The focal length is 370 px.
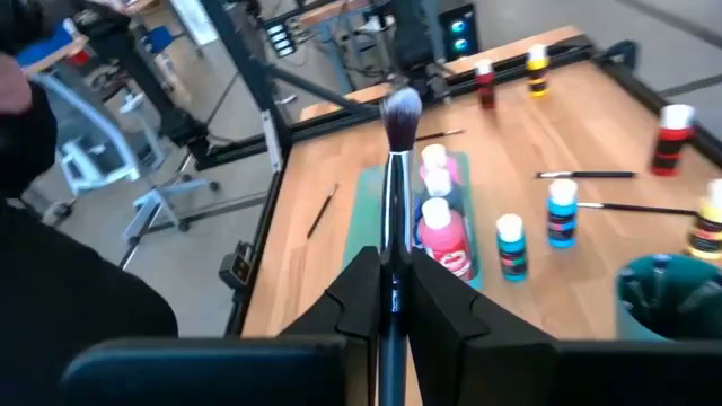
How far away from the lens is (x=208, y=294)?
188.8 cm

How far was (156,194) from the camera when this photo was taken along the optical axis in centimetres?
253.6

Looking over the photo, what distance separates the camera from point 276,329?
0.55 meters

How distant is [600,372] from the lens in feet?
0.11

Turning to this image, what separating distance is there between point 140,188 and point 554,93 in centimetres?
320.6

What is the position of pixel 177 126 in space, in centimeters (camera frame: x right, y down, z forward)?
(-45.8, -18.5, 92.2)

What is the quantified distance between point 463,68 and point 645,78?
1677mm

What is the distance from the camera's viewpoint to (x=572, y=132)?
642mm

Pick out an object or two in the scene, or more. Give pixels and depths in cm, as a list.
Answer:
- dark-handled brush (394, 193): 9.7 cm

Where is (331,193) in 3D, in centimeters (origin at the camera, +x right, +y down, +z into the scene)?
(-5.7, -1.4, 75.0)

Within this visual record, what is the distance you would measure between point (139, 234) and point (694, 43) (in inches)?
142.17

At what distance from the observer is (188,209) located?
2597 mm

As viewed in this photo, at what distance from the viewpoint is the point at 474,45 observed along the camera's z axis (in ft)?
8.04

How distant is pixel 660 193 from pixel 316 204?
55.5cm

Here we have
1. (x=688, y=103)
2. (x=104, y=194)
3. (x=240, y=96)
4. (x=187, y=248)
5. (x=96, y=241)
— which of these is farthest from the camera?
(x=240, y=96)

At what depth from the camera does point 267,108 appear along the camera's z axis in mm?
881

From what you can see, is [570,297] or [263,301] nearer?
[570,297]

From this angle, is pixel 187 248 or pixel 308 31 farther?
pixel 187 248
